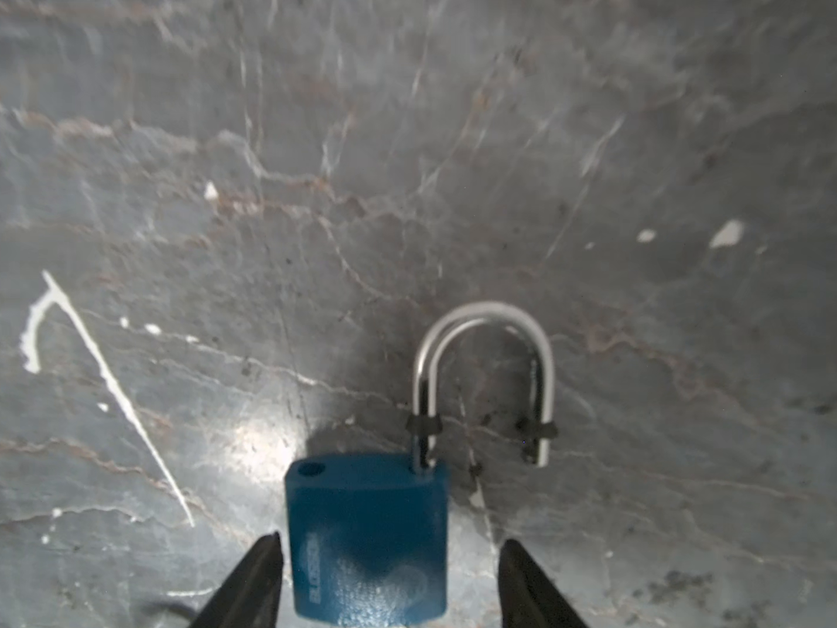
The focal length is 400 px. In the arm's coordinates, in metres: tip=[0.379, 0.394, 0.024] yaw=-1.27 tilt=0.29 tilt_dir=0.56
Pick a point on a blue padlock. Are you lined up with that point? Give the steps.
Blue padlock: at (368, 502)
Going straight down, the gripper lands at: (384, 556)
Gap right in the picture ≈ -0.003 m
Gap up in the picture ≈ 0.017 m
Picture right, in the arm's axes = (cos(yaw), sin(yaw)) = (cos(-1.27), sin(-1.27)) = (0.296, -0.955)
Picture up, in the arm's axes = (-sin(yaw), cos(yaw)) = (0.955, 0.296)
Move = gap right × picture right + gap up × picture up = -0.003 × (0.296, -0.955) + 0.017 × (0.955, 0.296) = (0.015, 0.008) m
New position = tip + move = (0.379, 0.394) + (0.015, 0.008) = (0.394, 0.402) m
Distance to move = √(0.015² + 0.008²) = 0.017 m
Lined up (within 0.02 m)? 0.017 < 0.02, so yes
